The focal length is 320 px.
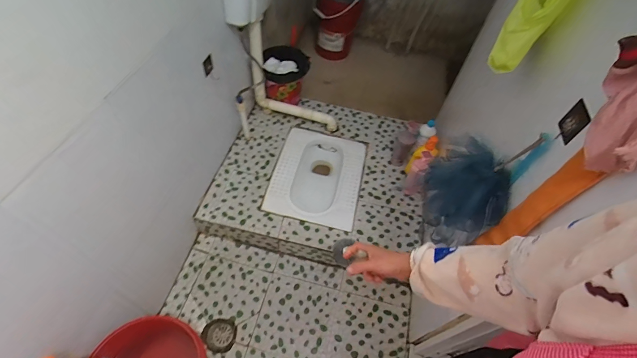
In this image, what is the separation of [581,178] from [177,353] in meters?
1.368

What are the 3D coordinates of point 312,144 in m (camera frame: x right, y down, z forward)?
(-0.034, -0.195, 1.796)

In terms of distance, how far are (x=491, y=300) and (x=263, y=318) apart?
108.7cm

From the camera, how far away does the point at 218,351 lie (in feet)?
4.225

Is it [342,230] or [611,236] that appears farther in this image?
[342,230]

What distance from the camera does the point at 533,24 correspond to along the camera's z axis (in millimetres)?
736

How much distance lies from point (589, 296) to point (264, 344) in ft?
4.157

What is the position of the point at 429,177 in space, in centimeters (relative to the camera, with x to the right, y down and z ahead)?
(28.9, -0.3, 82.8)

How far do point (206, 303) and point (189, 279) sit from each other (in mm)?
133

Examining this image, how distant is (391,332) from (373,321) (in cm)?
8.3

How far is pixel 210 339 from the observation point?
4.274 feet

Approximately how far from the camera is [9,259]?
1001 mm

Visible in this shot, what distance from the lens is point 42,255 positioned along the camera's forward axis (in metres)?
1.082

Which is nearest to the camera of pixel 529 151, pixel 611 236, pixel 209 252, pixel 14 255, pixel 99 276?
pixel 611 236

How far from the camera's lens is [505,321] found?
0.453 metres

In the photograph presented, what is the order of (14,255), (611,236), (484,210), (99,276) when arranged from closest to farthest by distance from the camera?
(611,236)
(484,210)
(14,255)
(99,276)

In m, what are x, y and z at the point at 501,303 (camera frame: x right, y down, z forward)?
(0.257, 0.174, 0.447)

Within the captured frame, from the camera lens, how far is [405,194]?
158.3 cm

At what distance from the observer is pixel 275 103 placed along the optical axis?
1720mm

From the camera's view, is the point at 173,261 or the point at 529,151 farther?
the point at 173,261

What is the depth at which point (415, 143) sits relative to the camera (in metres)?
1.542

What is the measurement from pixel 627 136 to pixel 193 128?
1485 mm

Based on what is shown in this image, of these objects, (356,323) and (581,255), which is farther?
(356,323)
